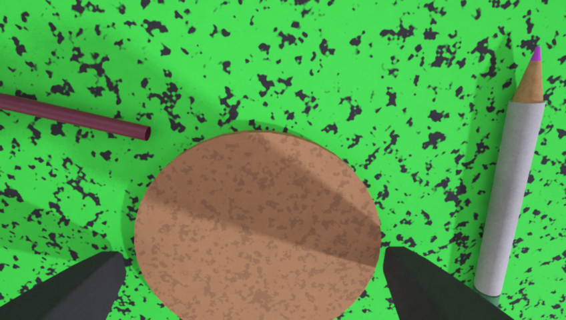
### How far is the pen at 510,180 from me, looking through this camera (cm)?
10.3 centimeters from the camera.

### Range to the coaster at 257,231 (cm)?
It's roughly 11.2 centimeters from the lens.

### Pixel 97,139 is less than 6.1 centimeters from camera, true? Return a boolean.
False

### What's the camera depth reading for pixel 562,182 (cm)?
Around 11.4 centimeters.

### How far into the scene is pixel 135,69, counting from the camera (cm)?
Around 9.5 centimeters.

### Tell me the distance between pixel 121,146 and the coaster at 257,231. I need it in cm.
I get 5.8 centimeters.

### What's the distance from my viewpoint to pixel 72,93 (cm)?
It's roughly 9.7 centimeters from the lens.

